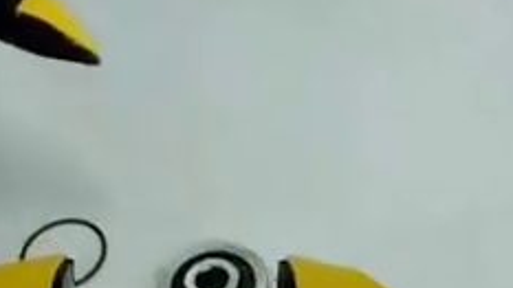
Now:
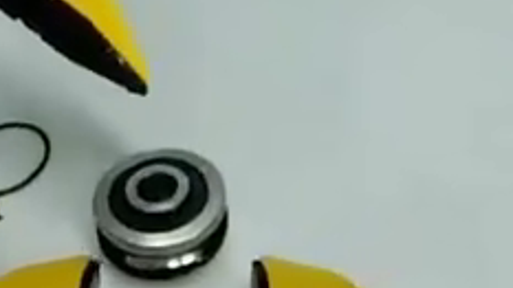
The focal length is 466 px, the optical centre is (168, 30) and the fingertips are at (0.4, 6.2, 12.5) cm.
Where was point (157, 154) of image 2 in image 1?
[207, 248]
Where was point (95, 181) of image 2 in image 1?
[151, 269]
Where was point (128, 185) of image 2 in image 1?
[187, 278]
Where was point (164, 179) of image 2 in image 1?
[217, 272]
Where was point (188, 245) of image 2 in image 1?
out of view
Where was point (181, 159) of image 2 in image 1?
[228, 251]
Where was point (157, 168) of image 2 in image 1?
[210, 262]
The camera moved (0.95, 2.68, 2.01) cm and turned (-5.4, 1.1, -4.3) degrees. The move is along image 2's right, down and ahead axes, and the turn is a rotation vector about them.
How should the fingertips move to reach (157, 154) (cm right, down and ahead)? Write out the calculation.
Match in image 1: (207, 248)
Lens distortion: too large to triangulate
Estimated depth ≈ 15.4 cm
Right of the camera = (x - centre x) * depth / focal length = (157 - 168) * 15.4 / 466 = -0.4 cm
Down from the camera = (y - centre y) * depth / focal length = (154 - 30) * 15.4 / 466 = 4.1 cm
Offset = (right, down, depth) - fingertips = (-0.4, 4.1, 15.4) - (0.4, 6.2, 12.5) = (-0.8, -2.1, 2.9) cm
If I closed now, would that point be between the fingertips? no
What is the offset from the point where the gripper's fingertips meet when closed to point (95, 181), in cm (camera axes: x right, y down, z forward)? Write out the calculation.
Match in image 1: (151, 269)
Lens distortion: too large to triangulate
Estimated depth ≈ 17.1 cm
Right of the camera ≈ -2.8 cm
Down from the camera ≈ 5.8 cm
Offset = (right, down, depth) - fingertips = (-2.8, 5.8, 17.1) - (0.4, 6.2, 12.5) = (-3.2, -0.4, 4.6) cm
If I closed now, would that point be between the fingertips? no
